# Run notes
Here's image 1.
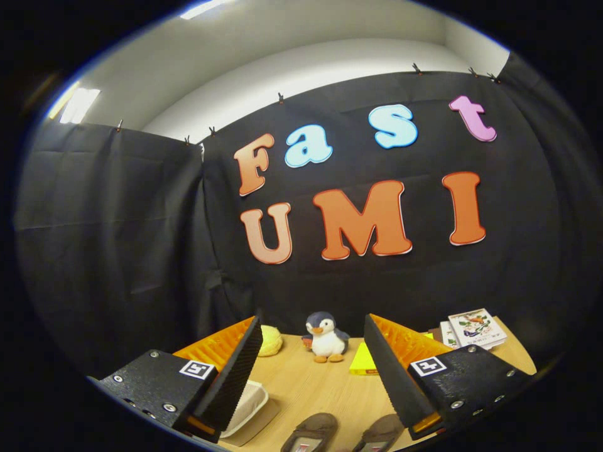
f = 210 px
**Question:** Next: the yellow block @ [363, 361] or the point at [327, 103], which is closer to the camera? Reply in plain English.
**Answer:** The yellow block @ [363, 361] is nearer the lens.

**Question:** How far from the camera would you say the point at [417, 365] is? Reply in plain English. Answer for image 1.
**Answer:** It's about 6.0cm away.

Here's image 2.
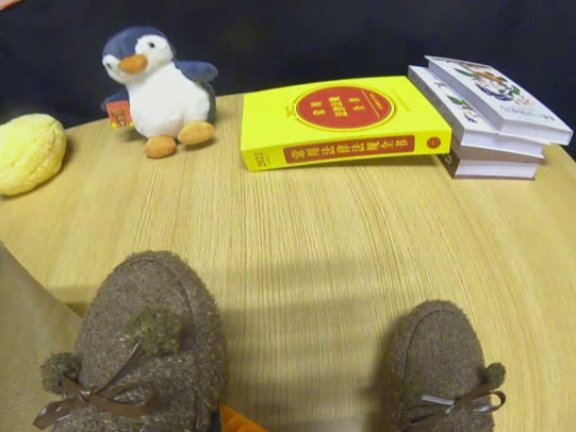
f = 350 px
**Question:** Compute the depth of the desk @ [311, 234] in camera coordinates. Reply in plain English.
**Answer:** Close to 37.0cm.

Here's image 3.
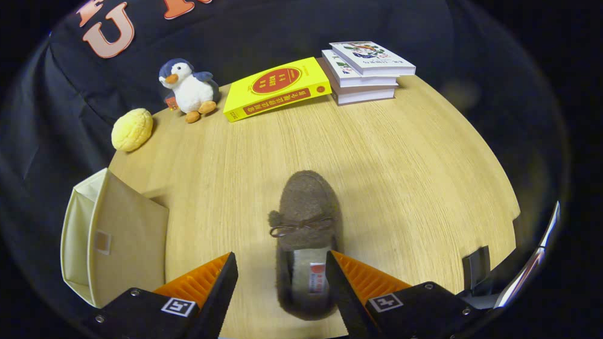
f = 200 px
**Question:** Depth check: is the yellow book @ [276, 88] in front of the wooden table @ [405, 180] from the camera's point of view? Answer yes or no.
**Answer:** no

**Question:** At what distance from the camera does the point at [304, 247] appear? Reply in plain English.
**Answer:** 19.6cm.

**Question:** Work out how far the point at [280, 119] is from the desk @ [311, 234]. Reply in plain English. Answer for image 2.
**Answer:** Straight line: 19.4cm.

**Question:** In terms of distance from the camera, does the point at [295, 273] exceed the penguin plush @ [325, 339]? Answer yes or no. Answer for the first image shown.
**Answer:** yes

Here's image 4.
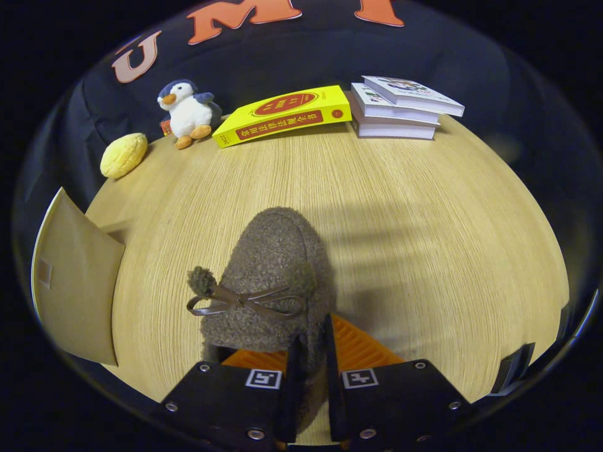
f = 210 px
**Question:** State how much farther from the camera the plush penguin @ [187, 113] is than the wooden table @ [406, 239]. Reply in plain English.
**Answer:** by 16.9cm

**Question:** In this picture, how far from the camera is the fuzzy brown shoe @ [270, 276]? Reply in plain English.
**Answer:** It's about 13.4cm away.

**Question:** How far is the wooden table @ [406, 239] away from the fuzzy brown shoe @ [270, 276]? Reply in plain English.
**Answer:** Close to 14.6cm.

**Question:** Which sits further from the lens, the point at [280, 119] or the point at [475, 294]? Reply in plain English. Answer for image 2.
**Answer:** Probably the point at [280, 119].

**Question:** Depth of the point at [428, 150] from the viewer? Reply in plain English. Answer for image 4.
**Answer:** 28.5cm or so.

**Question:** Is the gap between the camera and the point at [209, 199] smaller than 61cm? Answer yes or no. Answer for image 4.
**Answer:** yes

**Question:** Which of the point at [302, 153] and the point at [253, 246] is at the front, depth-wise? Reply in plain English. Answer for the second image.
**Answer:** The point at [253, 246], it seems.

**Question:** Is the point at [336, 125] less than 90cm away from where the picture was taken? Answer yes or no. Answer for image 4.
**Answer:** yes

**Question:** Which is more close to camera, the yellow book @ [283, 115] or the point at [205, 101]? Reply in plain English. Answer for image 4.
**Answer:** the yellow book @ [283, 115]

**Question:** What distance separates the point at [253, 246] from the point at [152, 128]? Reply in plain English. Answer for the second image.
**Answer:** Close to 26.0cm.

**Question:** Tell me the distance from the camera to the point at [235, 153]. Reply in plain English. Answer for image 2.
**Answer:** The depth is 47.5cm.

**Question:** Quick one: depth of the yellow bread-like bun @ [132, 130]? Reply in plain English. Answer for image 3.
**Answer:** 43.6cm from the camera.

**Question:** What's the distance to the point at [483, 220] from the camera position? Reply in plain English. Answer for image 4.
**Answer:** I'd estimate 19.1cm.

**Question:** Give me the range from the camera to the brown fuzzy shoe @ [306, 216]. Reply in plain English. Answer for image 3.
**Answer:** 22.0cm.

